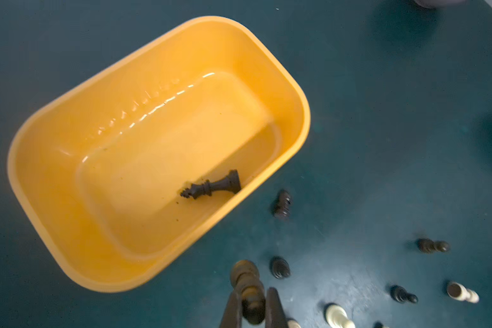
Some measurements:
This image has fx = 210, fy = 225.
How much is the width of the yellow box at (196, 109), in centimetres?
16.1 cm

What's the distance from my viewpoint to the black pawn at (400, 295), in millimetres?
227 mm

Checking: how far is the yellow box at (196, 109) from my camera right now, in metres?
0.256 m

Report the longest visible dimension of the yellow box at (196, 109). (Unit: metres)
0.240 m

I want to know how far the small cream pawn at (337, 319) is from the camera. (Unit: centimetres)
21.1 cm

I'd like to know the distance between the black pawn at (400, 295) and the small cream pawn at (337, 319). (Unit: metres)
0.077 m

